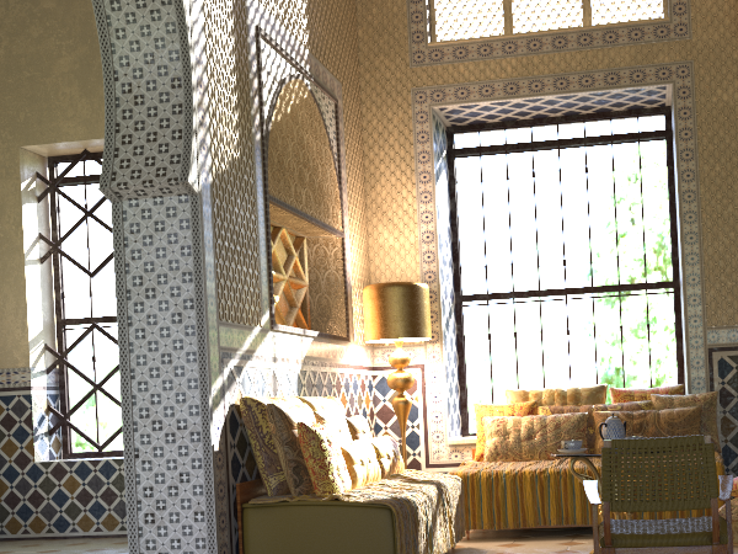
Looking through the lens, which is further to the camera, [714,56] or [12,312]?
[12,312]

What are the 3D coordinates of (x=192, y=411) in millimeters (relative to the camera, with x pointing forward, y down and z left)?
(8202, 1007, 1309)

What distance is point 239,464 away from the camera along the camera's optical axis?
8703 mm

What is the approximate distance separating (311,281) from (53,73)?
5.04m

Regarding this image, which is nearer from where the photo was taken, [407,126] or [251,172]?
[251,172]

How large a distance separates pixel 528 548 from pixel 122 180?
16.8 ft

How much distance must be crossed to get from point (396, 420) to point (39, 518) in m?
4.79

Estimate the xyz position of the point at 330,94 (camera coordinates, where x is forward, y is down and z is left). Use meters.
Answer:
(12.07, -1.94, 0.40)

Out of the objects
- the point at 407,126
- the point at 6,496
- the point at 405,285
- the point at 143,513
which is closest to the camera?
the point at 143,513

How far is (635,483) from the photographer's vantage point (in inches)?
234

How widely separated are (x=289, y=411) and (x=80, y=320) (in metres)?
6.82

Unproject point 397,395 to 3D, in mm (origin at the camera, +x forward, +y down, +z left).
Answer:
(12088, 1318, -320)

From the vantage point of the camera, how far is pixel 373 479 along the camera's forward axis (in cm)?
958

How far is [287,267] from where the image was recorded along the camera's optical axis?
36.5 ft

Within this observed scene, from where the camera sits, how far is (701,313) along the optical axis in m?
12.1

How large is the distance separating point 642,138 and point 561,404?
362cm

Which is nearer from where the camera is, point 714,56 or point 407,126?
point 714,56

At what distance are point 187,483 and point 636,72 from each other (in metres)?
7.37

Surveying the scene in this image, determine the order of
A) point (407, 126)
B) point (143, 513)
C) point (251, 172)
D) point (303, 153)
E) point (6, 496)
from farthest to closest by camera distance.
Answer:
point (6, 496) > point (407, 126) > point (303, 153) > point (251, 172) > point (143, 513)

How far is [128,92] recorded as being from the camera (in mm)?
8566

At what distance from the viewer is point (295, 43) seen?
1109cm

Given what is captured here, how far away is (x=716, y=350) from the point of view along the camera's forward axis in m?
12.0

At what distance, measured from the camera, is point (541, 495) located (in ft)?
36.3
